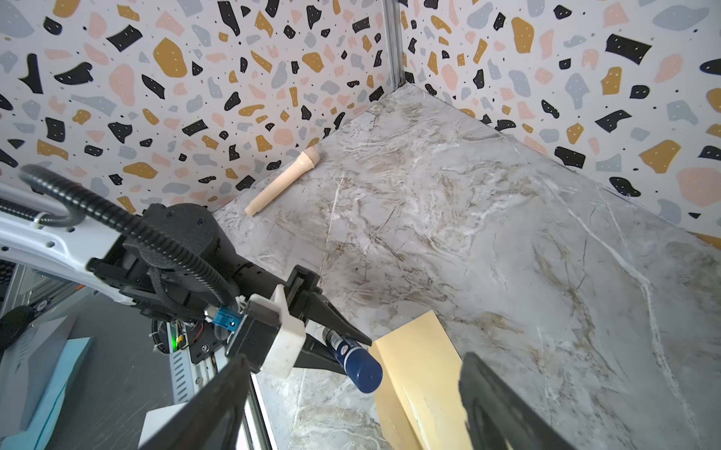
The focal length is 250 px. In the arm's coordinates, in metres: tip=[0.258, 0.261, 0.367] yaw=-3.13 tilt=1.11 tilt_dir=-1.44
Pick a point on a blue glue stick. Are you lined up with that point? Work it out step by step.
Blue glue stick: at (364, 371)
Where the gripper would land if lowered vertically: (408, 406)
Error right in the image ~ -0.023 m
Error up in the image ~ 0.017 m
Image right, in the arm's axes = (cos(yaw), sin(yaw)) = (cos(-3.13), sin(-3.13)) = (-1.000, -0.012)
Image up, in the arm's axes = (-sin(yaw), cos(yaw)) = (0.012, -1.000)
Move = error right * image right + error up * image up = -0.023 * (-1.000, -0.012) + 0.017 * (0.012, -1.000) = (0.023, -0.017) m
New position = tip + move = (0.258, 0.261) + (0.023, -0.017) = (0.281, 0.244) m
Distance to move = sqrt(0.023**2 + (-0.017)**2) = 0.029 m
Lined up (within 0.02 m)? 0.029 >= 0.02, so no
